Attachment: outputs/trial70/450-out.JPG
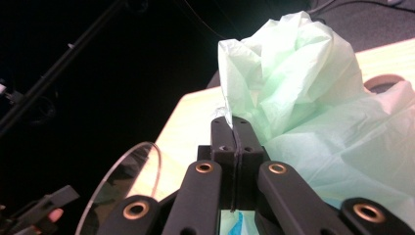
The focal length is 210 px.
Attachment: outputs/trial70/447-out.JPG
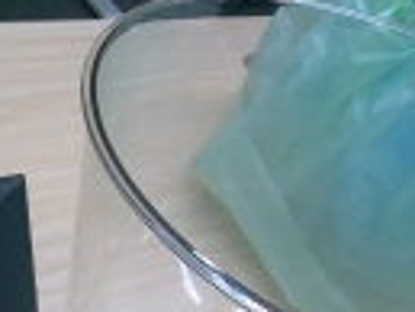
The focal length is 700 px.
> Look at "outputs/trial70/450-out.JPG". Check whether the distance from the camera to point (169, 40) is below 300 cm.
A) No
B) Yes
B)
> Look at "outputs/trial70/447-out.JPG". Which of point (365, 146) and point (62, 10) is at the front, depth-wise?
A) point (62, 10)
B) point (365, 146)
B)
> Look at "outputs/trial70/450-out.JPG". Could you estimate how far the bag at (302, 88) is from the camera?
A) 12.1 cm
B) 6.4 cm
A)
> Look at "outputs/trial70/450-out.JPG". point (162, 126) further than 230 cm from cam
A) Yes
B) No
B)
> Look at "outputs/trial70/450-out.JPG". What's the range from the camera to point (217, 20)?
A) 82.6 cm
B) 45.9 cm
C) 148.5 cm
C)
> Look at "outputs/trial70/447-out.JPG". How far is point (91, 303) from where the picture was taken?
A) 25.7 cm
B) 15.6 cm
B)
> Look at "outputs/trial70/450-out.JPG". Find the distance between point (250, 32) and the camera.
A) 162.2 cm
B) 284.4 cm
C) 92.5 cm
A)
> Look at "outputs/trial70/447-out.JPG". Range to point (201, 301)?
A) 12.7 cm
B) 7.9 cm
A)
